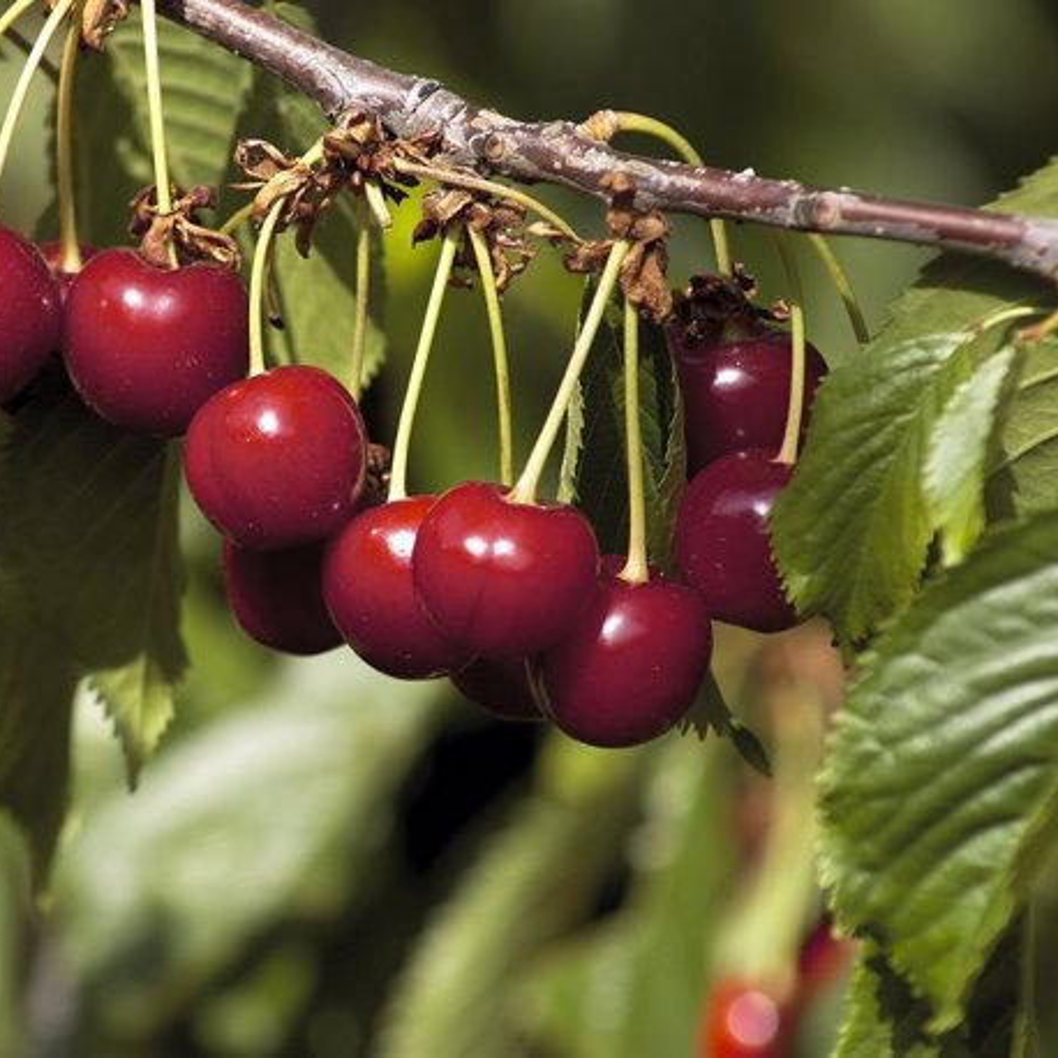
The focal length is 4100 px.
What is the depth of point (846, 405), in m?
0.468
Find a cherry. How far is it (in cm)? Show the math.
Pixel: (278, 458)
Edge pixels: (215, 525), (343, 389)
Size in pixels = sqrt((343 - 215)^2 + (525 - 389)^2) = 187 px
True size: about 2.2 cm
Distance = focal length * true size / size in pixels = 4100 * 2.2 / 187 = 48.2 cm
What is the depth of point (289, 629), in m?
0.512
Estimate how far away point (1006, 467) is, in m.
0.475
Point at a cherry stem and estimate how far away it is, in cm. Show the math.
Pixel: (634, 453)
Edge pixels: (627, 299), (638, 583)
Size in pixels = sqrt((638 - 627)^2 + (583 - 299)^2) = 284 px
True size: about 3.4 cm
Distance = focal length * true size / size in pixels = 4100 * 3.4 / 284 = 49.1 cm
